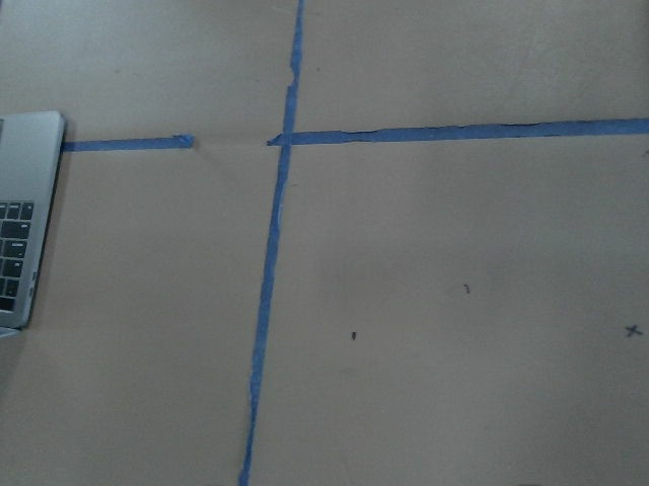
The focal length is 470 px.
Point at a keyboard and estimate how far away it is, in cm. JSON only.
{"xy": [16, 213], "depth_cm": 45.6}
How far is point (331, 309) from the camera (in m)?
0.334
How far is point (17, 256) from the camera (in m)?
0.444
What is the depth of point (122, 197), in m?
0.422
